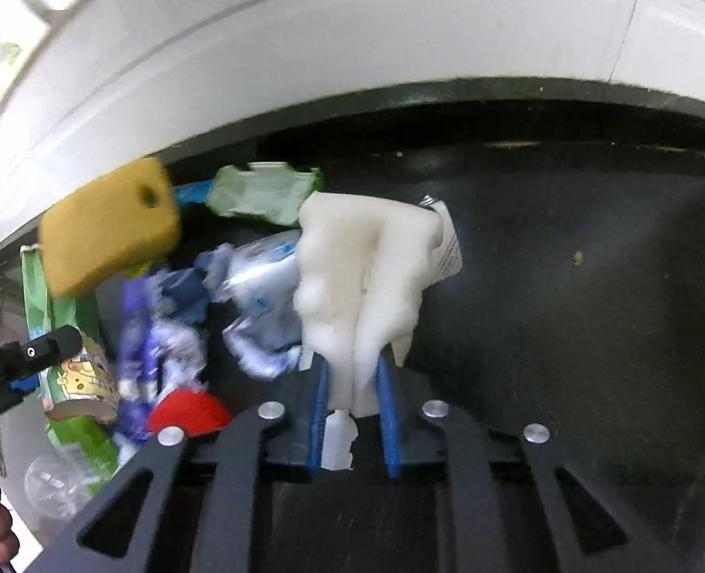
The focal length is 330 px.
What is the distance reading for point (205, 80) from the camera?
0.460ft

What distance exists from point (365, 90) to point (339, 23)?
0.151ft

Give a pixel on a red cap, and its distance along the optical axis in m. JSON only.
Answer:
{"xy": [188, 412], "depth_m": 0.145}

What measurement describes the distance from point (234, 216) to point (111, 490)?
18.7cm

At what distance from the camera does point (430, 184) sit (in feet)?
0.582

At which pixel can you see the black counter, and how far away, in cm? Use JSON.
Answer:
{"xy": [592, 318], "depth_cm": 13.7}

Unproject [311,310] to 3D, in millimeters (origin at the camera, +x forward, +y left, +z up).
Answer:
(111, 14, -8)

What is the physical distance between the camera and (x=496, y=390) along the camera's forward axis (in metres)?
0.143

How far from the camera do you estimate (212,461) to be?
0.065 meters

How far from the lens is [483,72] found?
0.447 ft

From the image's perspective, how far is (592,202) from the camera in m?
0.149

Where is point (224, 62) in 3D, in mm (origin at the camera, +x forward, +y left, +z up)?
(130, 66, 113)

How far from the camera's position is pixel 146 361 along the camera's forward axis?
0.600 ft

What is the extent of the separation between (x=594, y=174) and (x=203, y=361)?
0.855 ft

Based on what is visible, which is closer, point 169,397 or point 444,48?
point 444,48

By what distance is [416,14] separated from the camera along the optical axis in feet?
0.350

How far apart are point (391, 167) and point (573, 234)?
11.3 centimetres

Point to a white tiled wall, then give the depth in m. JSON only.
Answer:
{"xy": [351, 51], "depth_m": 0.130}

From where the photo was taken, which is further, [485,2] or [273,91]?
[273,91]

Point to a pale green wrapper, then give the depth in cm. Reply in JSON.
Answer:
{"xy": [260, 193], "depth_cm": 18.0}

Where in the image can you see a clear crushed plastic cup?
(52, 484)
